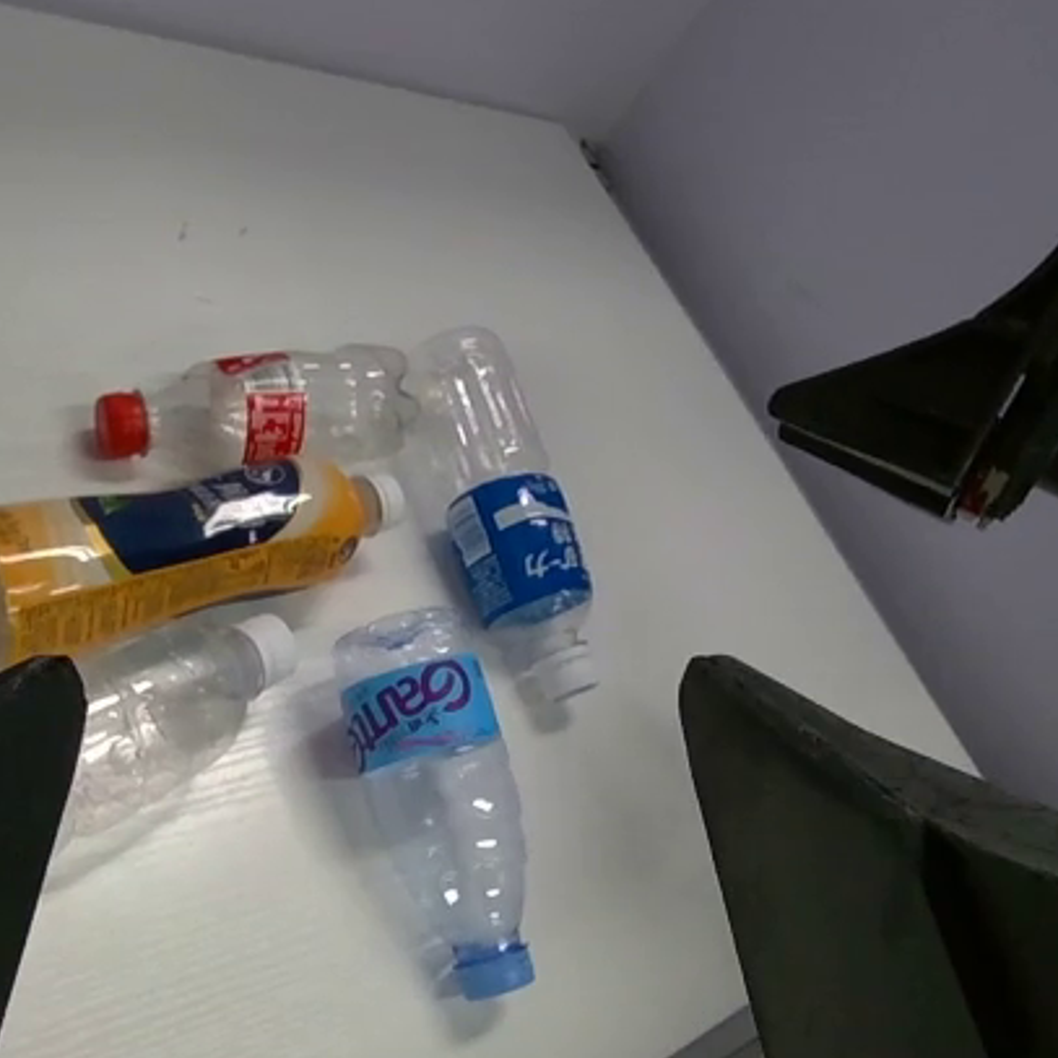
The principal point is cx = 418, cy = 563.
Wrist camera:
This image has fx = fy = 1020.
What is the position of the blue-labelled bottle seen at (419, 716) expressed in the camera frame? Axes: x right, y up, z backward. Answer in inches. [0.0, -2.5, -16.5]
